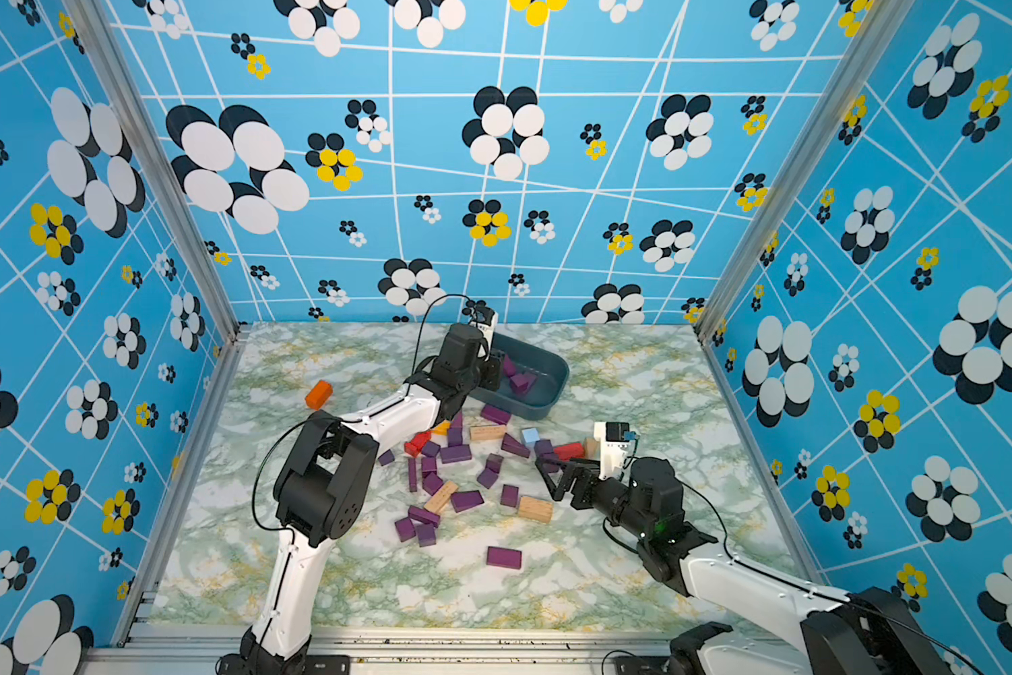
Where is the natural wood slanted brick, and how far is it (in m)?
(435, 506), 0.926 m
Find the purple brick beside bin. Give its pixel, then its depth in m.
(491, 413), 1.060 m
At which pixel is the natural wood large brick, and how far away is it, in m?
(529, 508), 0.905 m
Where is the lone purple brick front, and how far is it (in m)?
(509, 558), 0.866 m
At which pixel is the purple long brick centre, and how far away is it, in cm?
(462, 501), 93.7 cm
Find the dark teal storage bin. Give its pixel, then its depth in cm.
(551, 369), 110.3 cm
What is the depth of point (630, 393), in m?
1.107
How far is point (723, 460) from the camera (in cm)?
99.8
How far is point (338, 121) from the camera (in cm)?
90.0
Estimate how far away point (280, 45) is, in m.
0.803
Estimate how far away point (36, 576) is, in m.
0.685
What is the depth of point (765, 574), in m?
0.540
